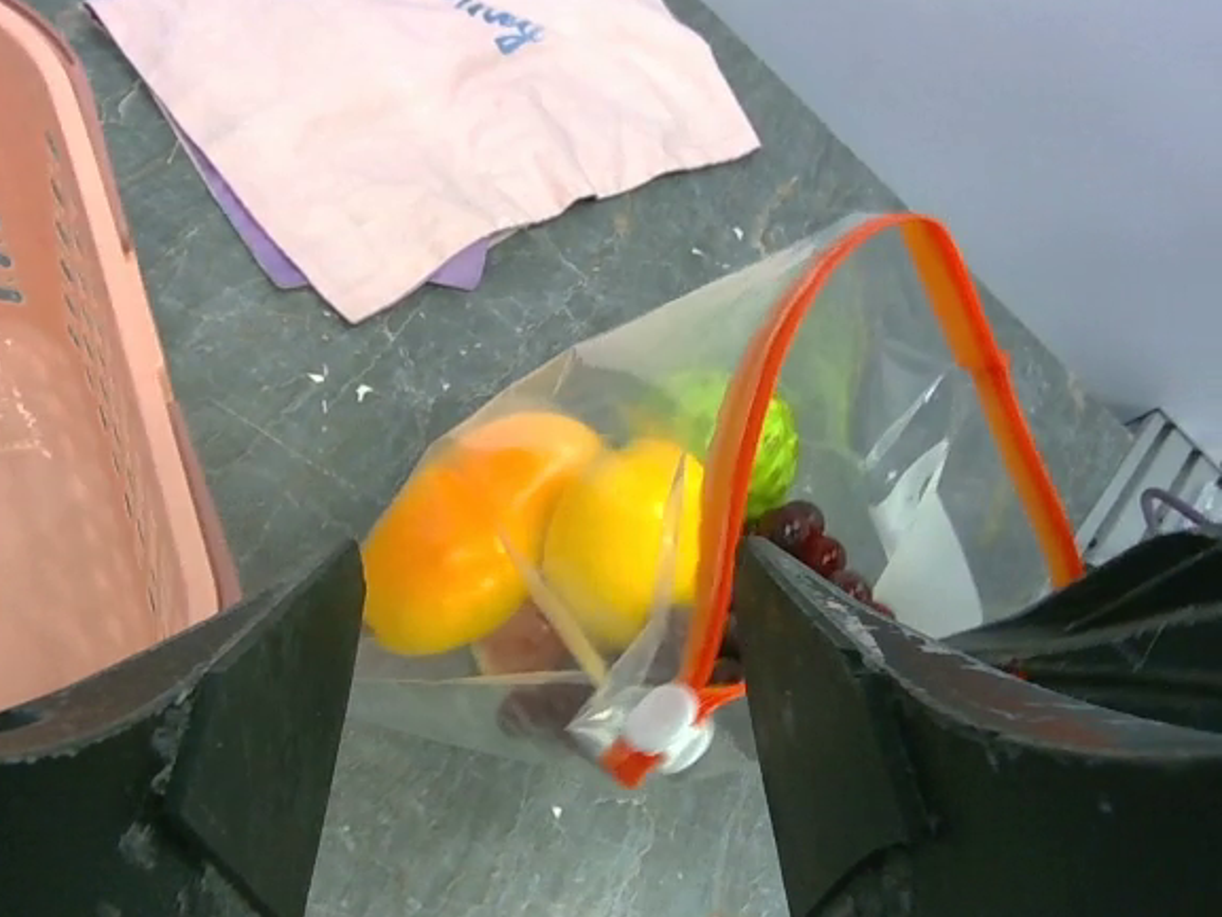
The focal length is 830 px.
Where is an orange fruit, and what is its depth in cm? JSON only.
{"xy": [443, 579], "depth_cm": 30.3}
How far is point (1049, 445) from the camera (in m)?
0.617
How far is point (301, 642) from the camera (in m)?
0.112
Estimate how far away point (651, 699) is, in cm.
16.8
